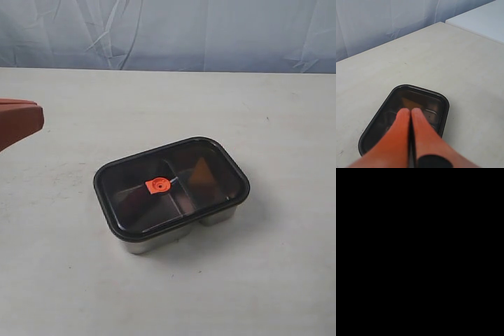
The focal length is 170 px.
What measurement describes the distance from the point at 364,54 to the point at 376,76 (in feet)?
0.51

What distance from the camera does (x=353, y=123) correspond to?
1.480ft

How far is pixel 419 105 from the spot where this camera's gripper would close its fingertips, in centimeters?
37.0

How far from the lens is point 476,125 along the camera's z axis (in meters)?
0.48

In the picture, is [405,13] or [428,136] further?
[405,13]

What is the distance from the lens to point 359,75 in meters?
0.60

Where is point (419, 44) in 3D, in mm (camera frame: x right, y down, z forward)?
(-4, -183, 795)

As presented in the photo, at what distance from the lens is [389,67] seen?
2.113 ft

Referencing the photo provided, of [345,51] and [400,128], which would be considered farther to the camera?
[345,51]

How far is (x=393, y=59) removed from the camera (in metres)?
0.69

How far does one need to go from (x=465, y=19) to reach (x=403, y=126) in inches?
40.20

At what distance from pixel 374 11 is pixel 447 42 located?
0.36 m

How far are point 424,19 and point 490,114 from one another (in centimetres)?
65.5

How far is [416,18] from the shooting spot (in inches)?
35.83

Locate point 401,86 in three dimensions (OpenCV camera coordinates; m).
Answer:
(-0.050, 0.006, 0.478)

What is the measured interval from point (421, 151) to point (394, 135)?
0.02 meters

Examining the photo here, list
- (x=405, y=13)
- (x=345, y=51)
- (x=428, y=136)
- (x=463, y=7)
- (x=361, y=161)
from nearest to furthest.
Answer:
(x=361, y=161)
(x=428, y=136)
(x=345, y=51)
(x=405, y=13)
(x=463, y=7)

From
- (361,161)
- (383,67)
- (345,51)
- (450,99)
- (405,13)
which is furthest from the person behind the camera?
(405,13)

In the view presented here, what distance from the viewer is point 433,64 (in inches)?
26.69

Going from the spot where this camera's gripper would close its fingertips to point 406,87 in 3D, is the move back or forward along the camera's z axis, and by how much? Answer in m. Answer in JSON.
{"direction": "forward", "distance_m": 0.361}

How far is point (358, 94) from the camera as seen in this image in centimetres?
52.8

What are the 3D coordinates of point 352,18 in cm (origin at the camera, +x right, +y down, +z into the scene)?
(-26.3, -25.8, 65.2)

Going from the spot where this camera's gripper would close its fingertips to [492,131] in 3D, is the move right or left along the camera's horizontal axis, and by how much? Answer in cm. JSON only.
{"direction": "right", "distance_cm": 19.3}

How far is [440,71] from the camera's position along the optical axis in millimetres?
650

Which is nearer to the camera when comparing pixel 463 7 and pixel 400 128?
pixel 400 128

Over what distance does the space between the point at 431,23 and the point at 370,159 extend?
104.1 centimetres

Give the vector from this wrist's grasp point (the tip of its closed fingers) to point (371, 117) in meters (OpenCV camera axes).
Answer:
(-0.128, 0.064, 0.350)
